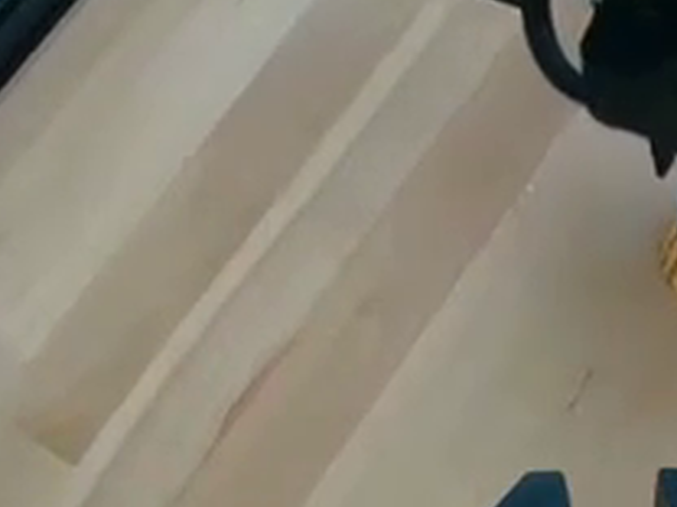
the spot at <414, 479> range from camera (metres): 0.458
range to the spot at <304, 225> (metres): 0.506
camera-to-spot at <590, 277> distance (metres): 0.477
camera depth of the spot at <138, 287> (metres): 0.507
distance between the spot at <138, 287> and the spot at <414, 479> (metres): 0.157
